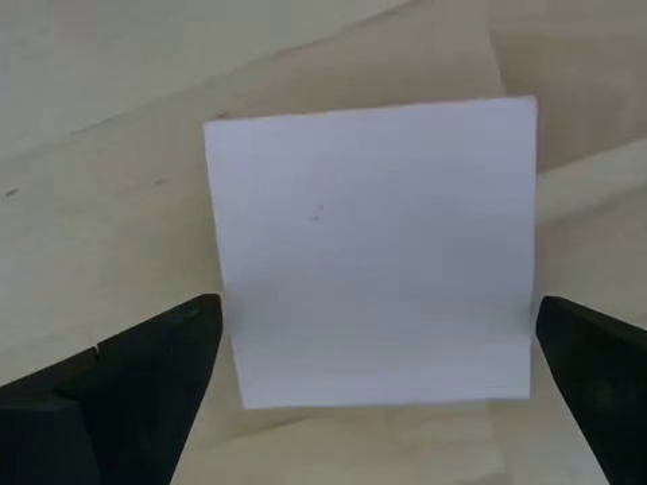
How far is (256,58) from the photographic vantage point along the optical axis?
0.11 metres

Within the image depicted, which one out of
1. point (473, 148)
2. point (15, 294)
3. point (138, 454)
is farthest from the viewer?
point (15, 294)

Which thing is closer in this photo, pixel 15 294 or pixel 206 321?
pixel 206 321

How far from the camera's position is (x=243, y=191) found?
0.342 ft

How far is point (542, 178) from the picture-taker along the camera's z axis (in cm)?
10.8

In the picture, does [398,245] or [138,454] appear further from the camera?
[398,245]

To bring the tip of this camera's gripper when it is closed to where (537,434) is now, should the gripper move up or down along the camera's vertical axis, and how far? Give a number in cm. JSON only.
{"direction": "down", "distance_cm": 3.6}

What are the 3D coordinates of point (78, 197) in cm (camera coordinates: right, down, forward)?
(-6.6, -1.2, 12.0)

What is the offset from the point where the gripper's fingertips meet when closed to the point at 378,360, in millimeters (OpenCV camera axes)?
(0, 10, 2)

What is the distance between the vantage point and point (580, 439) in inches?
4.85

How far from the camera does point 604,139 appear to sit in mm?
105

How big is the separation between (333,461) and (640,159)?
0.389ft

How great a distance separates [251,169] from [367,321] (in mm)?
46

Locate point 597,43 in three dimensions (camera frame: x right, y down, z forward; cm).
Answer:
(6.5, -4.7, 10.1)

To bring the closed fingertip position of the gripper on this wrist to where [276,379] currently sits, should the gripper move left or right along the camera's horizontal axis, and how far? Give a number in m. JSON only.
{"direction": "left", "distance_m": 0.026}

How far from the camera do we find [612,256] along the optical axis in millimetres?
111

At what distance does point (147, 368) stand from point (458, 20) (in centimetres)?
10.1

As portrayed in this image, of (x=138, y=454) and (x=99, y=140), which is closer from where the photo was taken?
(x=138, y=454)

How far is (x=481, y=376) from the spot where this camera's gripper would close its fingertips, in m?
0.03

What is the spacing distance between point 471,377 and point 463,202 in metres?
0.05

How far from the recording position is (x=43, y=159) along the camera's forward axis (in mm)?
118

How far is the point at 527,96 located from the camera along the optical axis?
0.310 ft

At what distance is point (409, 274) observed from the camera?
105 mm

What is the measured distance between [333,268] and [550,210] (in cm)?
5.8

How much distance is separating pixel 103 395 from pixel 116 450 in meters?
0.01

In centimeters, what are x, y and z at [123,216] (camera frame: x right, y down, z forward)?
(-5.4, -0.7, 12.0)

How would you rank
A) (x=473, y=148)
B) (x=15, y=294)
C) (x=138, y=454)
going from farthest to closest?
(x=15, y=294) → (x=473, y=148) → (x=138, y=454)
